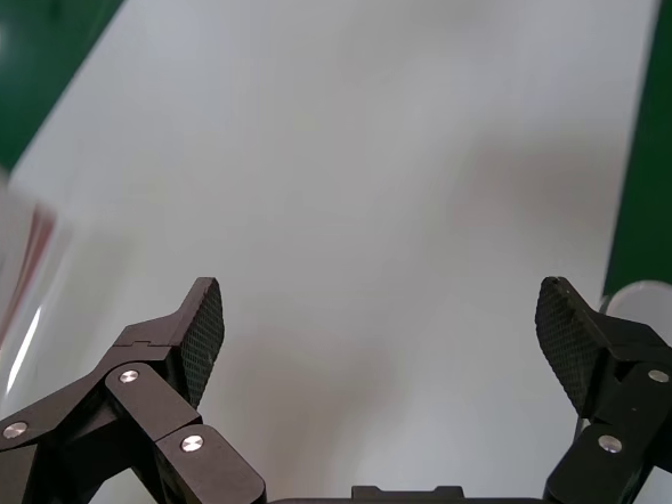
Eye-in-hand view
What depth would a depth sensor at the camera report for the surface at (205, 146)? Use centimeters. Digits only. 50.7
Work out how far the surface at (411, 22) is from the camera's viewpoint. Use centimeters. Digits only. 58.8
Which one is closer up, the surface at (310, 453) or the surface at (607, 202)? surface at (310, 453)
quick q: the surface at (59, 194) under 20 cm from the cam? no
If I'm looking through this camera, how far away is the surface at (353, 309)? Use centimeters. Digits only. 47.9
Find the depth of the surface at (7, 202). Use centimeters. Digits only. 40.3
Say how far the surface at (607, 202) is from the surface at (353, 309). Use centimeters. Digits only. 32.1
